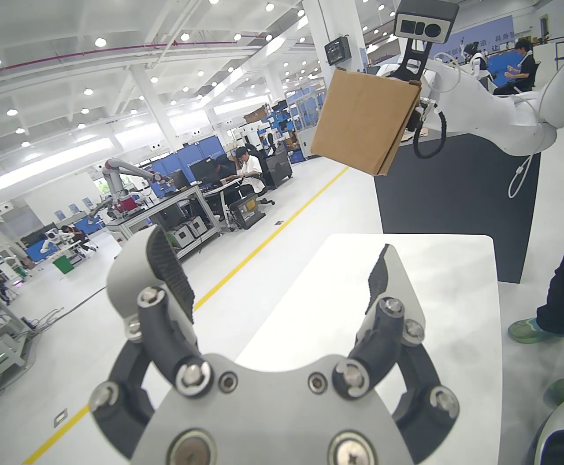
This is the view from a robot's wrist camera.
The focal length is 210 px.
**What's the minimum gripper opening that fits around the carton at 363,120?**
0.079 metres

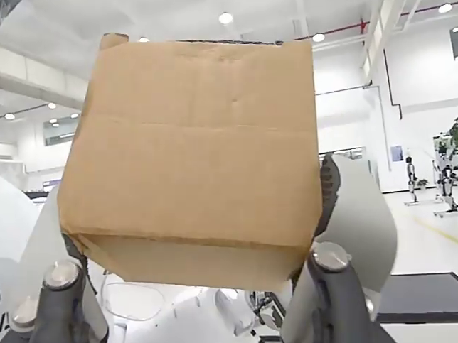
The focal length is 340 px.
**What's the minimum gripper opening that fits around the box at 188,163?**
0.078 metres

